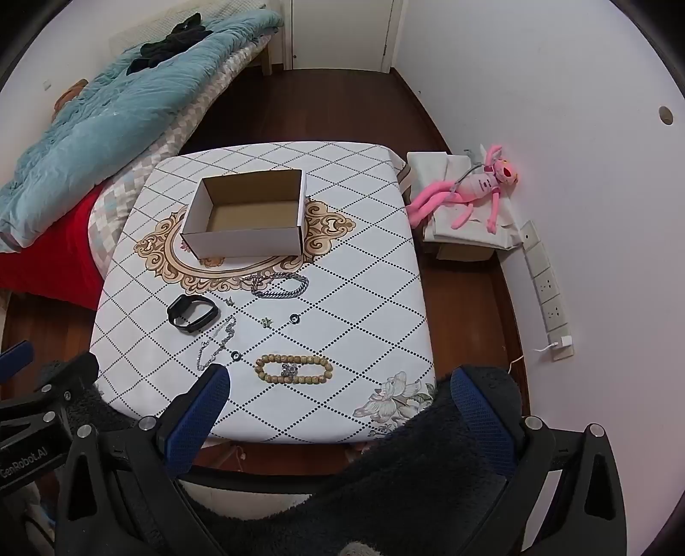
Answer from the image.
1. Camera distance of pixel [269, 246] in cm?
Roughly 36.6 cm.
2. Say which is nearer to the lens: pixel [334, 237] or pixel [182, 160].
Pixel [334, 237].
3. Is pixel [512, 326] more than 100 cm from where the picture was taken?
Nope.
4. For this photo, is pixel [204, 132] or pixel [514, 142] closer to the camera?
Pixel [514, 142].
